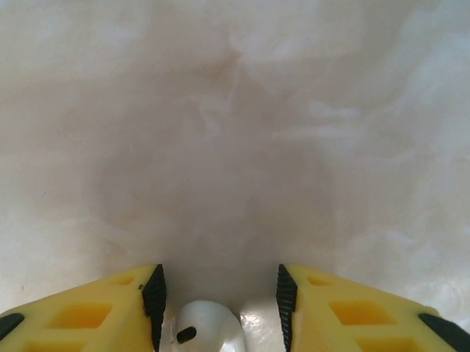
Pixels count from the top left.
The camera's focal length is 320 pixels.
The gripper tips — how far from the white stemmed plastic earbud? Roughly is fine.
13 mm
